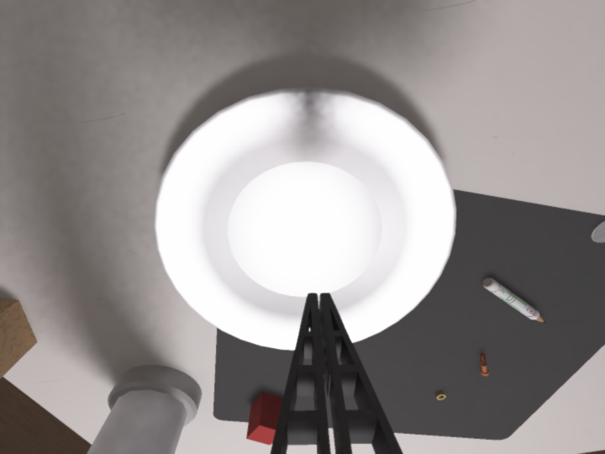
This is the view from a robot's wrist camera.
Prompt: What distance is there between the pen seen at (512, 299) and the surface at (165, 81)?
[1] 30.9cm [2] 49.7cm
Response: 1

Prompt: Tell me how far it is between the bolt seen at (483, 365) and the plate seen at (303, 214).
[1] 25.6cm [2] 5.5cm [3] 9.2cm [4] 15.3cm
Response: 1

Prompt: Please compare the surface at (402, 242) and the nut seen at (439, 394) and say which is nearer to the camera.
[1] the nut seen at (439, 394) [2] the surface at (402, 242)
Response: 2

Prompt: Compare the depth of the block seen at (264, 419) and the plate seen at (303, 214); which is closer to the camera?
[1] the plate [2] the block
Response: 1

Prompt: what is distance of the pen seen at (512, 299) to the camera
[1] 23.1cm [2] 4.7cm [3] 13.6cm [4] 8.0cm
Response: 1

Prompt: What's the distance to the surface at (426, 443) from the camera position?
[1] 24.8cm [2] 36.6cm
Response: 2

